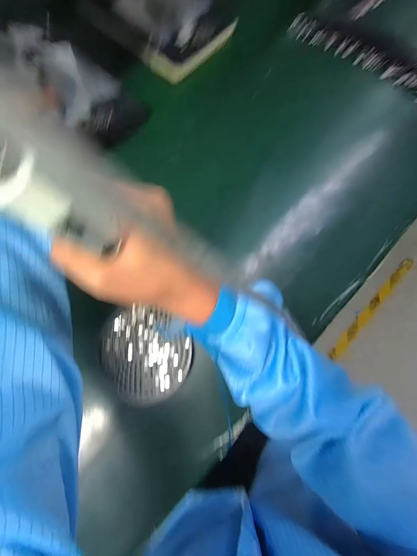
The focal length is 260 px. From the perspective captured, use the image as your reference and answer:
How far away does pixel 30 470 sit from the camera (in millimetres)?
141

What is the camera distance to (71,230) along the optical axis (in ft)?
0.437

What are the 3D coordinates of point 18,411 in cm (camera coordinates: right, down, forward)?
(-10.3, 7.3, 14.3)

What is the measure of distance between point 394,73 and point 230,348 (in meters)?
0.525

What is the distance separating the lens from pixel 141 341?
330 mm

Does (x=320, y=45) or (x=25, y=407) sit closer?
(x=25, y=407)

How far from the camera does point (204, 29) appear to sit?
434 mm

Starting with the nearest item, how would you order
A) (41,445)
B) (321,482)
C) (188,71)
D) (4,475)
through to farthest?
(4,475) < (41,445) < (321,482) < (188,71)

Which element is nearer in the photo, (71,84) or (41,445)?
(41,445)

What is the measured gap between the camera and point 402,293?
122.5 centimetres

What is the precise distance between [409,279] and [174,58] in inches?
50.52

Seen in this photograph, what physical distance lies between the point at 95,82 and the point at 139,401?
48.7 cm

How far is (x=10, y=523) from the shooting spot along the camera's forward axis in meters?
0.126

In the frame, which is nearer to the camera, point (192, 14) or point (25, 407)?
point (25, 407)

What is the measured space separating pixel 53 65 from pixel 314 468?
63.6 centimetres

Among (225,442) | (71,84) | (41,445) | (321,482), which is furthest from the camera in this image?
(71,84)

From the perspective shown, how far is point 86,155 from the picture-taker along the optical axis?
0.371 metres

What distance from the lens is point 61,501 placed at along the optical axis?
0.520 feet

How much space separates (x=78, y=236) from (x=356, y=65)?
56.6cm

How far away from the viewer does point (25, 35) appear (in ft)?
1.336

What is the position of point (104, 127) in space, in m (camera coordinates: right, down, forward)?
(-0.149, -0.217, 0.378)

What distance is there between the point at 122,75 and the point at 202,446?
0.554m

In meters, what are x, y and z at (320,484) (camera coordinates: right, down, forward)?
(0.109, 0.201, 0.256)
